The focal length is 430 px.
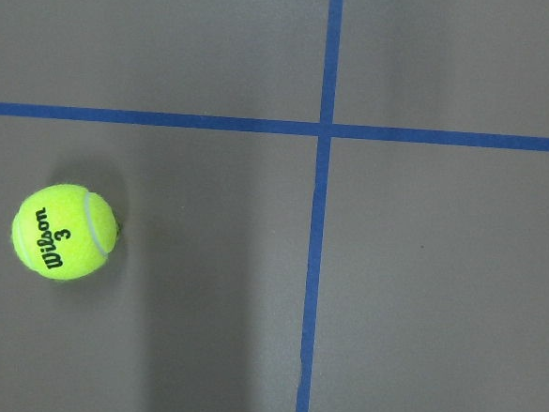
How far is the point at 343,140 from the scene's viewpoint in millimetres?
333

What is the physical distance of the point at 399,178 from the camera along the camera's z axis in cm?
33.3

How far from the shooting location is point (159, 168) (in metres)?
0.344

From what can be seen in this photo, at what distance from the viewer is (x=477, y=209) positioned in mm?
331

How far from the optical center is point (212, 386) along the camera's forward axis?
35.4 centimetres

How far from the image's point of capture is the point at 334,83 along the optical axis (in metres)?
0.331

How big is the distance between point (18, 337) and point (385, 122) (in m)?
0.347

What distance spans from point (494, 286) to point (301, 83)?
216mm

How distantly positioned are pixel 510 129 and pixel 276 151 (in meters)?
0.177

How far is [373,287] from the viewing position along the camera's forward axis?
13.39 inches

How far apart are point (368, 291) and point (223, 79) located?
0.200 m

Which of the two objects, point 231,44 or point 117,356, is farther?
point 117,356

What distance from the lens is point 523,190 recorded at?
12.91 inches

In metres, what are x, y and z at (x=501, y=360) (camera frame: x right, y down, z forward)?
(0.178, 0.121, 0.338)

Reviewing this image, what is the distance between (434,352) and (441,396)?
37 mm

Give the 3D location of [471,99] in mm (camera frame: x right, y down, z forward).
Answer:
(148, -81, 325)

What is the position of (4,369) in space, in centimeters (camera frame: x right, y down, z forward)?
(-22.8, 13.8, 36.4)

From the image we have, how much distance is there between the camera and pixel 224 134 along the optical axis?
0.339 m

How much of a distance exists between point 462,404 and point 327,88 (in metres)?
0.270
